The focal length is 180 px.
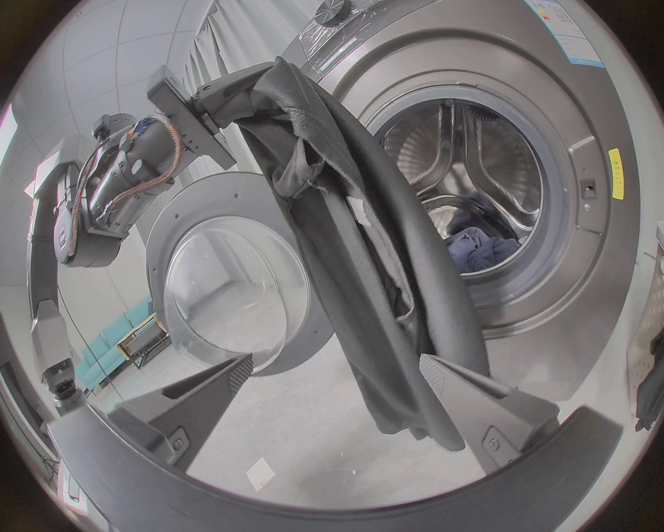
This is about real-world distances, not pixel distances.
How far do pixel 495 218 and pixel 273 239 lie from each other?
0.544 metres

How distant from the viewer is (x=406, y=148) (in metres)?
0.439

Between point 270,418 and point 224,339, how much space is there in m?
0.410

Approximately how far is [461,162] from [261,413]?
102.1 cm

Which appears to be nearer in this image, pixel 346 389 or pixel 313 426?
pixel 313 426

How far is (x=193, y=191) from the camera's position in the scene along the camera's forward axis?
263 millimetres

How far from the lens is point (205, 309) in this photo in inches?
12.66

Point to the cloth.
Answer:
(373, 278)

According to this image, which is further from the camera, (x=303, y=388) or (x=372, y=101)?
(x=303, y=388)

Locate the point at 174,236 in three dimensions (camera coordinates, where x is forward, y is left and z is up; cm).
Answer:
(27.5, 30.7, 5.7)

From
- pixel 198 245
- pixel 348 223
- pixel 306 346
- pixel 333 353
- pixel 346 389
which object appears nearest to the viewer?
pixel 348 223

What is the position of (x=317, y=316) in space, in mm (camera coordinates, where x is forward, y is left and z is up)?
(364, 32, -104)

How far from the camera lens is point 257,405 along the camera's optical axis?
57.1 centimetres

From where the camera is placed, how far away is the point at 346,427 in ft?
1.312

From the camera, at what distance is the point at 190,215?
0.272 metres

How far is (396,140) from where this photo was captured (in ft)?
1.455

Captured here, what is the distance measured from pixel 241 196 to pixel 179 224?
0.137 meters

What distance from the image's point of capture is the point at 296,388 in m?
0.603
